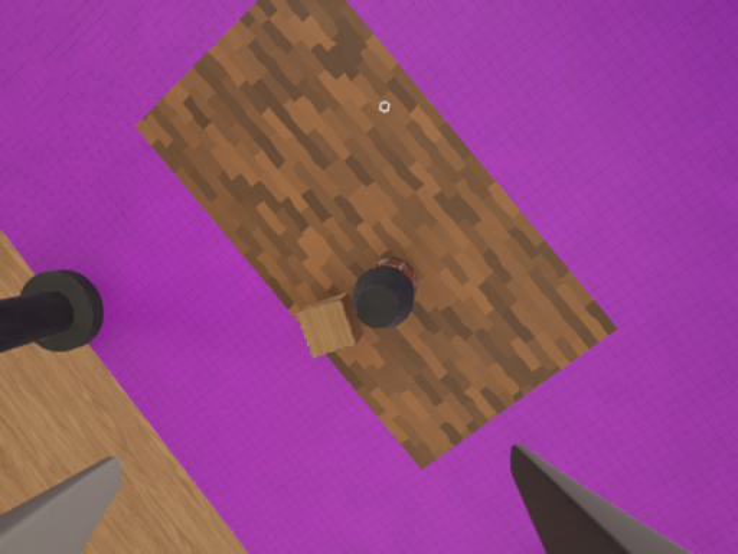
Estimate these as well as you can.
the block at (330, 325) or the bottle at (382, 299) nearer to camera bottle
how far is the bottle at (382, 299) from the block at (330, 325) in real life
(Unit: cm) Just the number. 12.1
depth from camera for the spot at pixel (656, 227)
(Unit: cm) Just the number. 44.1
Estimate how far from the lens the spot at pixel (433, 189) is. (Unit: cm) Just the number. 46.3
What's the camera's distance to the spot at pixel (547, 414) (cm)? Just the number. 47.5
